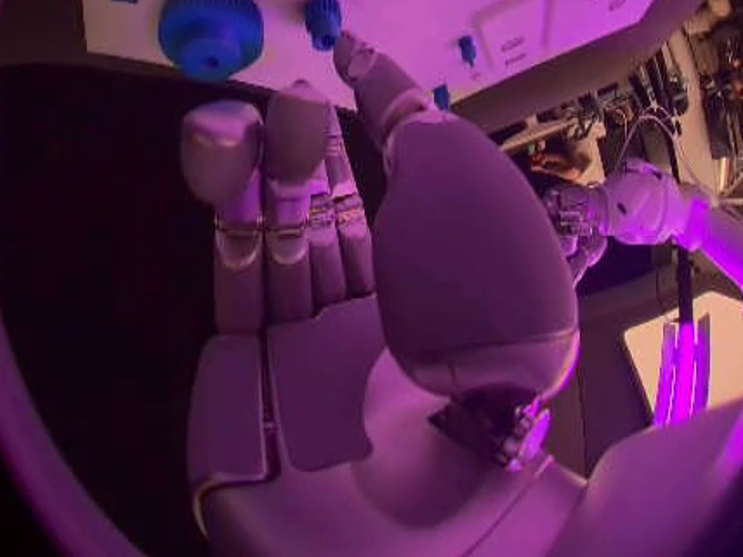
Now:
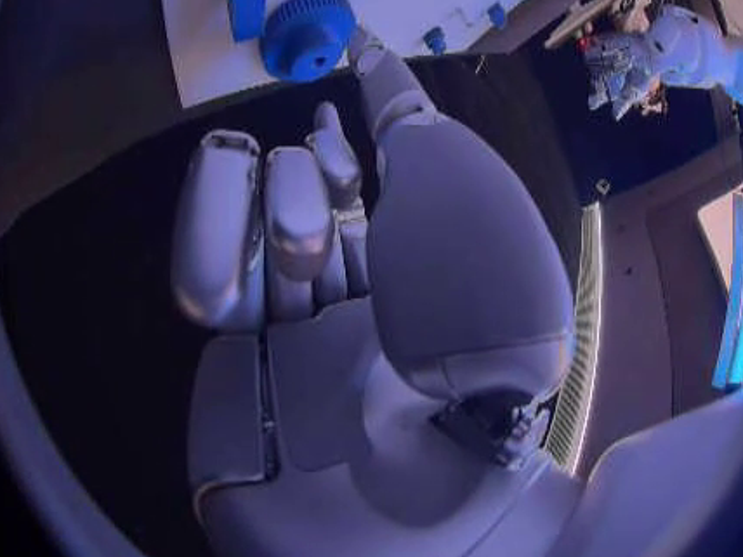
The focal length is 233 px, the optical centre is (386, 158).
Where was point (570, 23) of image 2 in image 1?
[524, 136]
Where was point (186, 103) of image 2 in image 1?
[90, 47]
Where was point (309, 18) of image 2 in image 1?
[205, 10]
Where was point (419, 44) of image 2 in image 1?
[348, 97]
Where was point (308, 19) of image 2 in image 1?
[203, 11]
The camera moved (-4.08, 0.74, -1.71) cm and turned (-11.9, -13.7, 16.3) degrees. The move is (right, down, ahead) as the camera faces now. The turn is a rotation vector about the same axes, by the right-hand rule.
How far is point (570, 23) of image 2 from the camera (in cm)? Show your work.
Same point in image 1: (524, 136)
Lens distortion: too large to triangulate
Estimated depth ≈ 106.6 cm
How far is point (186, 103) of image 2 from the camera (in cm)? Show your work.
Same point in image 1: (90, 47)
Lens distortion: too large to triangulate
Estimated depth ≈ 11.5 cm
